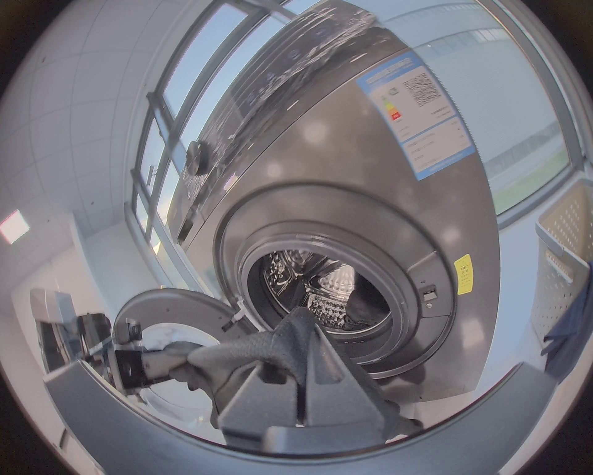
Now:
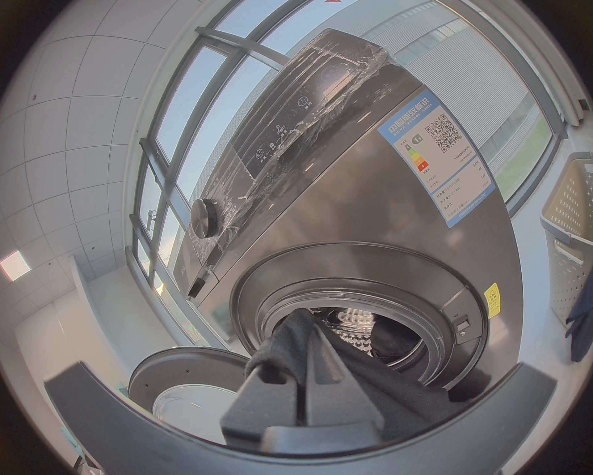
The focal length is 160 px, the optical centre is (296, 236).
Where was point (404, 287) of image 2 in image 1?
[372, 239]
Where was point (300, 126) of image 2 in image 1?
[287, 73]
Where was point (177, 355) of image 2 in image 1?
[159, 294]
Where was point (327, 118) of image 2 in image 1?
[311, 68]
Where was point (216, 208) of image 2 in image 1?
[208, 149]
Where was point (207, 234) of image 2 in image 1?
[197, 172]
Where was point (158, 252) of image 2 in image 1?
[157, 208]
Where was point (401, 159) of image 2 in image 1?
[376, 108]
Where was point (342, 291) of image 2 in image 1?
[314, 235]
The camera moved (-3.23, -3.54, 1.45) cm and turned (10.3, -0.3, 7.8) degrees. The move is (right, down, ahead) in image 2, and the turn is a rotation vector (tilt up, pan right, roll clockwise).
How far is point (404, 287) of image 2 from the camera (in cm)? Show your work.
In image 1: (372, 239)
Lens distortion: too large to triangulate
Depth ≈ 15.5 cm
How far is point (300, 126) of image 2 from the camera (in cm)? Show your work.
In image 1: (287, 73)
Lens distortion: too large to triangulate
Depth ≈ 12.9 cm
